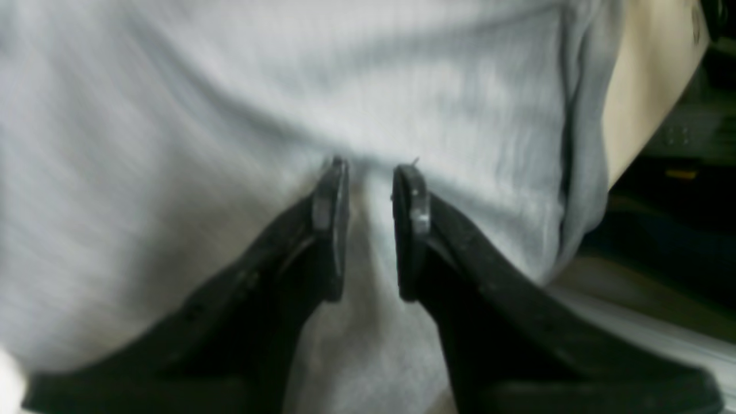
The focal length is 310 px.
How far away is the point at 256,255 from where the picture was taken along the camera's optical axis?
2.89 inches

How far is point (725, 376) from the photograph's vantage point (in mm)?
229

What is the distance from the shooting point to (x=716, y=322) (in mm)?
278

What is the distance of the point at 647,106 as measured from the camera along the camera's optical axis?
35.1 centimetres

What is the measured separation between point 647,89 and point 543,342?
0.433 meters

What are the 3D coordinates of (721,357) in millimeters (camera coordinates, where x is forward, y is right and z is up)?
(238, 273, -115)

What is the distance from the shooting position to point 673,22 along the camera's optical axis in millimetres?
356

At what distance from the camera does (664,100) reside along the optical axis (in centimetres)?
37.3

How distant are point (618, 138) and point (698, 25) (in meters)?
0.257

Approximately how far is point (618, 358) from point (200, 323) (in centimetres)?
7.0

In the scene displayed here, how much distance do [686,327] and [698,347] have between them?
0.083 ft

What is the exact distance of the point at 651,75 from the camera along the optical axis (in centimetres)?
34.4

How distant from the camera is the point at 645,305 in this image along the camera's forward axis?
312 millimetres

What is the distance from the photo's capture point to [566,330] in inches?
2.10

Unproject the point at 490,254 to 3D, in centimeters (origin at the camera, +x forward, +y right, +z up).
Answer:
(7.2, 2.7, -1.0)

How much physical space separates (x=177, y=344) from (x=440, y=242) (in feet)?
0.192

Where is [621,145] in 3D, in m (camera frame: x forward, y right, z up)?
(0.329, 0.263, 0.069)

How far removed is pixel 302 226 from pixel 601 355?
0.067m
